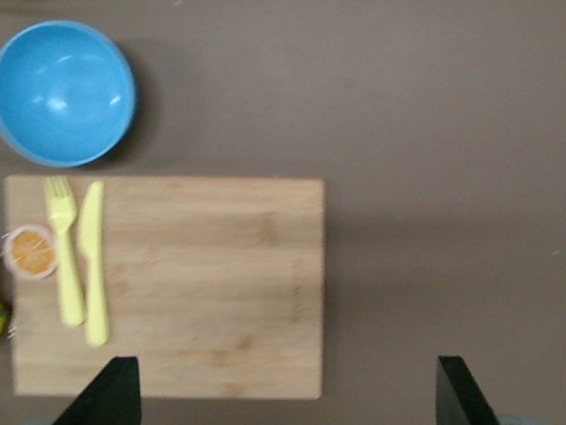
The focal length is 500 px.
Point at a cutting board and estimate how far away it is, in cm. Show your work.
Pixel: (214, 259)
Edges: (14, 284), (322, 289)
Span in the image = √((322 - 14)² + (289 - 284)²) = 308 px
Actual span ≈ 32.5 cm
Distance from the camera = focal length · actual span / span in the image = 500 · 32.5 / 308 = 52.8 cm
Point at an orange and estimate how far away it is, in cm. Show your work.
Pixel: (29, 252)
Edges: (3, 252), (56, 252)
Span in the image = 56 - 3 = 53 px
Actual span ≈ 5.7 cm
Distance from the camera = focal length · actual span / span in the image = 500 · 5.7 / 53 = 53.8 cm
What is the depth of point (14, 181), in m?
0.518
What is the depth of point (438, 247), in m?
0.537
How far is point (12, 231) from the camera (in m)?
0.520
